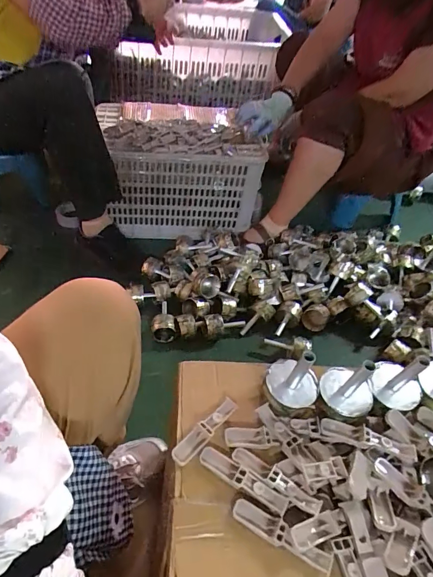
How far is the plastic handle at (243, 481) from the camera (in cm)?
41.1
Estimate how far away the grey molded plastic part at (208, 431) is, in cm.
44.8
